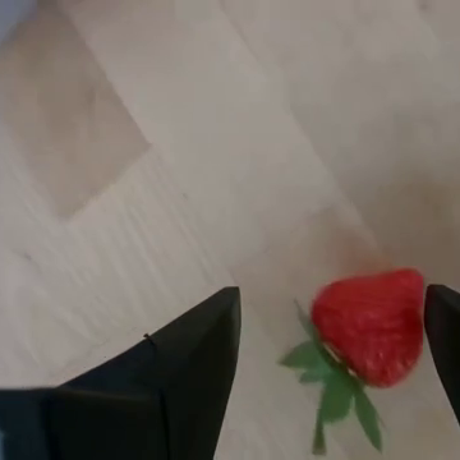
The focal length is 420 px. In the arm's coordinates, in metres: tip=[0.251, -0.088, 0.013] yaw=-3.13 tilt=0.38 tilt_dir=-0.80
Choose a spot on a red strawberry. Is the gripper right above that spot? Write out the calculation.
Red strawberry: pixel (368, 307)
Going straight down, the gripper lands at: (332, 303)
Error right in the image ≈ 0.010 m
Error up in the image ≈ 0.001 m
Image right, in the arm's axes = (cos(yaw), sin(yaw)) = (cos(-3.13), sin(-3.13)) = (-1.000, -0.012)
Image up, in the arm's axes = (-sin(yaw), cos(yaw)) = (0.012, -1.000)
Move = error right * image right + error up * image up = 0.010 * (-1.000, -0.012) + 0.001 * (0.012, -1.000) = (-0.010, -0.001) m
Target = tip + move = (0.251, -0.088) + (-0.010, -0.001) = (0.241, -0.089) m
Length of the move = sqrt((-0.010)^2 + (-0.001)^2) = 0.010 m
Lined up (within 0.02 m)? 0.010 < 0.02, so yes
